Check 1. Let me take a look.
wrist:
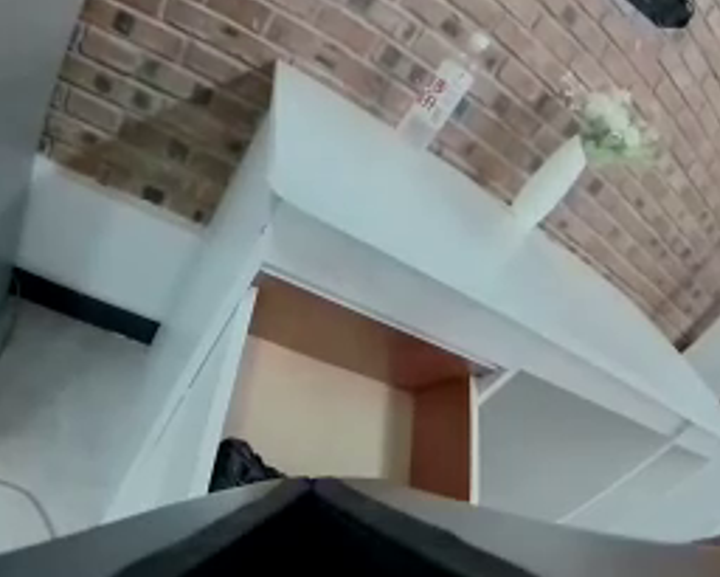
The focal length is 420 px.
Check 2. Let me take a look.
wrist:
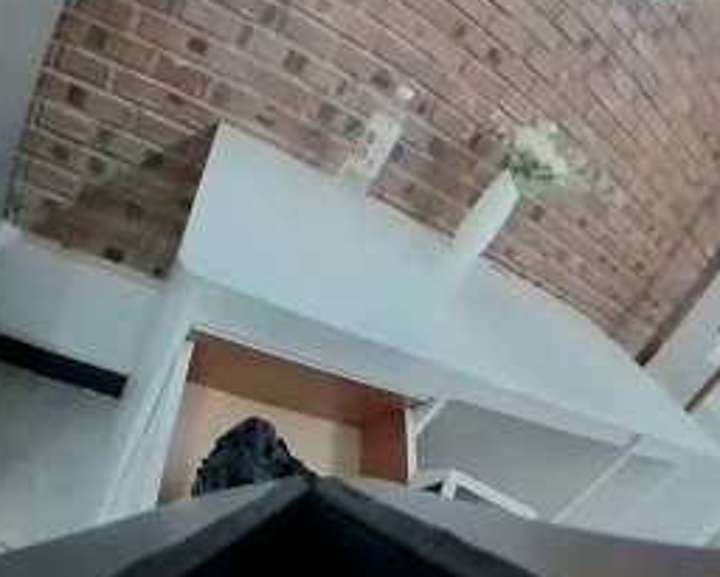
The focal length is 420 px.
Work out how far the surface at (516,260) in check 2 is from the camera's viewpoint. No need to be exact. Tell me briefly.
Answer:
Depth: 113 cm.
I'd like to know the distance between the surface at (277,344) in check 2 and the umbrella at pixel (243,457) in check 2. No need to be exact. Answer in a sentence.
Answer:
I'd say 14 cm.
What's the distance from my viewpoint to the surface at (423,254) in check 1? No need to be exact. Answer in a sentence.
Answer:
I'd say 31 cm.
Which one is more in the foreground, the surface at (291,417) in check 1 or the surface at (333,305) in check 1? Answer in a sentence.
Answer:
The surface at (333,305) in check 1 is closer.
